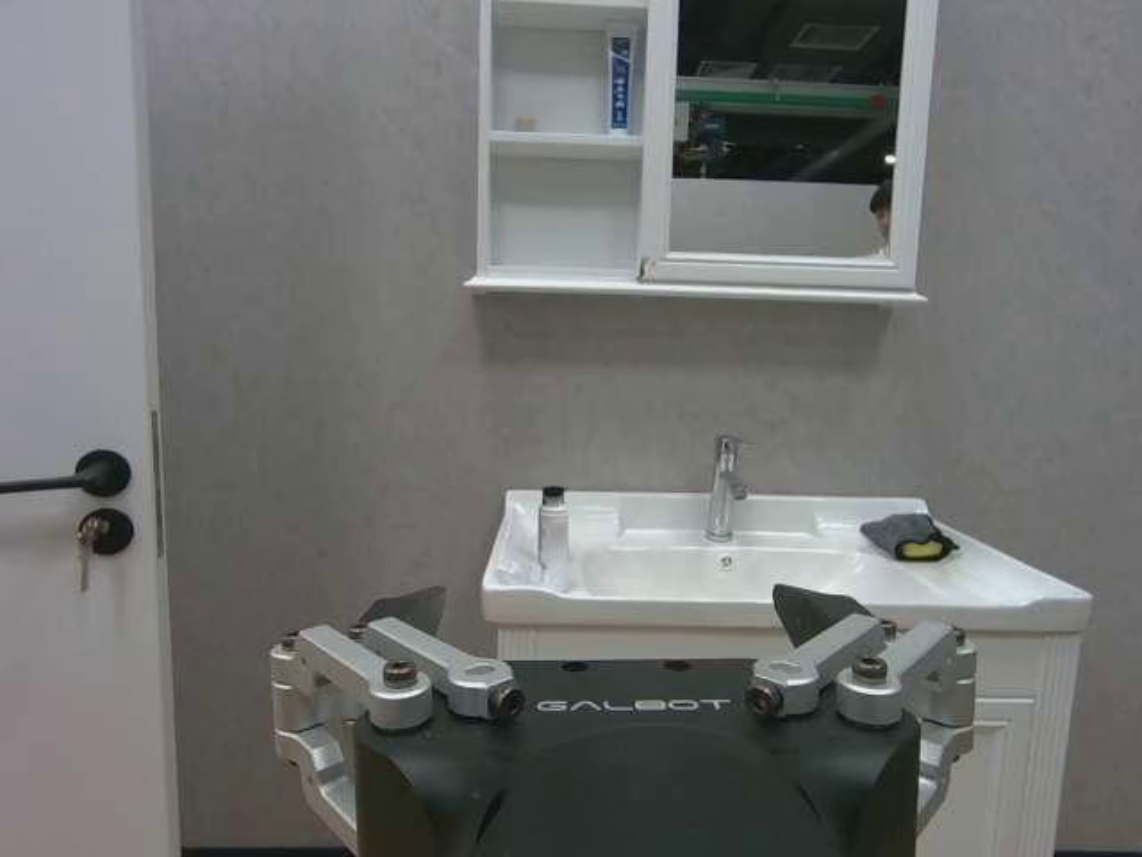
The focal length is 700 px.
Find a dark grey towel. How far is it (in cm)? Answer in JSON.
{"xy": [898, 531], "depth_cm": 118.8}
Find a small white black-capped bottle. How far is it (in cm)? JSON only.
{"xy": [554, 509], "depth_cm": 95.7}
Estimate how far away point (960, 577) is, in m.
1.07
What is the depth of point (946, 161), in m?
1.27
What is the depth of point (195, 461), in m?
1.31
